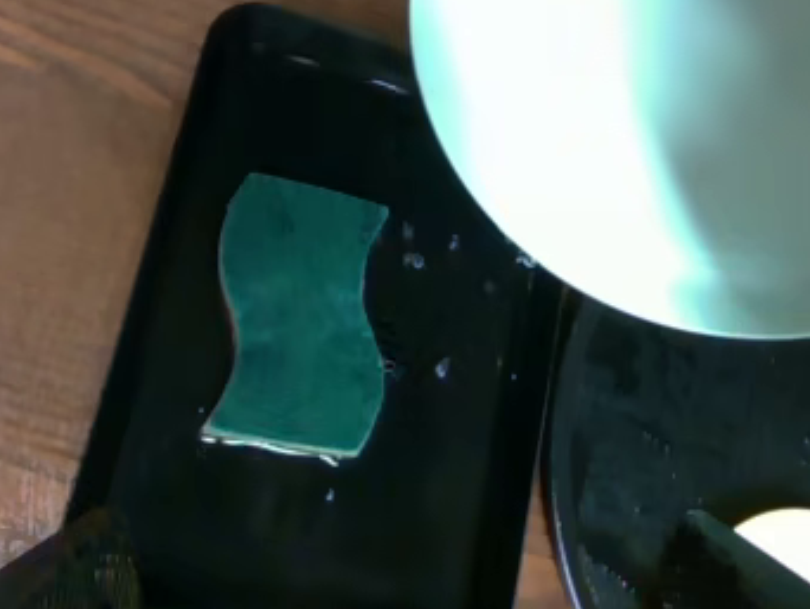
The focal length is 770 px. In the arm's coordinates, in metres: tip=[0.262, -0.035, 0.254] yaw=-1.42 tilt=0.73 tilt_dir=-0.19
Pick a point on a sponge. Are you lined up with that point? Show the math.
Sponge: at (306, 316)
Spot straight below the gripper: (227, 479)
Error right in the picture ~ 0.029 m
Error up in the picture ~ 0.070 m
Picture right, in the arm's axes = (cos(yaw), sin(yaw)) = (cos(-1.42), sin(-1.42)) = (0.150, -0.989)
Picture up, in the arm's axes = (-sin(yaw), cos(yaw)) = (0.989, 0.150)
Move = error right * picture right + error up * picture up = 0.029 * (0.150, -0.989) + 0.070 * (0.989, 0.150) = (0.074, -0.018) m
New position = tip + move = (0.262, -0.035) + (0.074, -0.018) = (0.336, -0.053) m
Distance to move = sqrt(0.074**2 + (-0.018)**2) = 0.076 m
Lined up (within 0.02 m)? 0.076 >= 0.02, so no
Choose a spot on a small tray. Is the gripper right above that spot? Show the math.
Small tray: at (174, 494)
Spot straight below the gripper: (227, 479)
Error right in the picture ~ -0.023 m
Error up in the picture ~ -0.007 m
Picture right, in the arm's axes = (cos(yaw), sin(yaw)) = (cos(-1.42), sin(-1.42)) = (0.150, -0.989)
Picture up, in the arm's axes = (-sin(yaw), cos(yaw)) = (0.989, 0.150)
Move = error right * picture right + error up * picture up = -0.023 * (0.150, -0.989) + (-0.007) * (0.989, 0.150) = (-0.010, 0.022) m
New position = tip + move = (0.262, -0.035) + (-0.010, 0.022) = (0.252, -0.013) m
Distance to move = sqrt((-0.010)**2 + 0.022**2) = 0.024 m
Lined up (within 0.02 m)? 0.024 >= 0.02, so no
